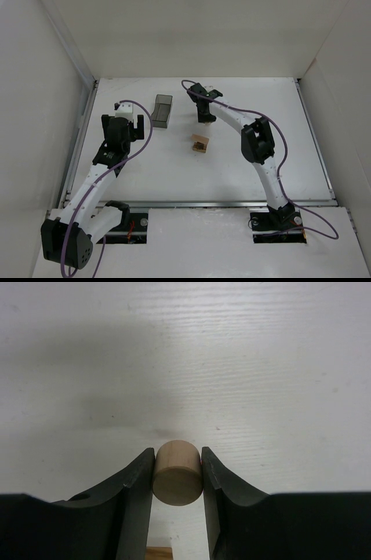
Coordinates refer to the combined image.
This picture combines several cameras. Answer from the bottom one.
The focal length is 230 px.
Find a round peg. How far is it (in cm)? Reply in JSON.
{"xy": [177, 476], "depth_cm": 12.5}
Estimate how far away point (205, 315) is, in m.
0.152
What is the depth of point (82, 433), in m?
0.169
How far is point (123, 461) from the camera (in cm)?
18.1
